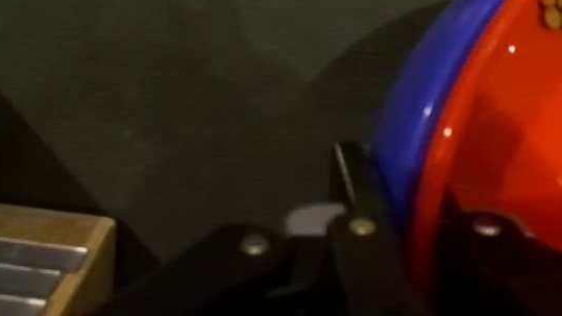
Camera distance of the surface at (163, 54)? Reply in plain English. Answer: About 26.0 cm.
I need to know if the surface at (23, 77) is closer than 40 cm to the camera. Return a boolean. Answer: True
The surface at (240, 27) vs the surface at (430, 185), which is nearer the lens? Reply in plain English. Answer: It looks like the surface at (430, 185) is nearer.
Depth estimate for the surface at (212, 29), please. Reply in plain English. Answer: 25.7 cm, roughly.
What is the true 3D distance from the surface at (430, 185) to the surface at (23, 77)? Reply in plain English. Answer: 17.4 cm
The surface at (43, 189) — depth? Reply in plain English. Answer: The surface at (43, 189) sits about 27.8 cm away.
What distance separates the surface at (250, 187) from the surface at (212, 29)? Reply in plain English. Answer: Straight line: 5.8 cm.
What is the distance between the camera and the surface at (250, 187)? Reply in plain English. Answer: 27.4 cm or so.
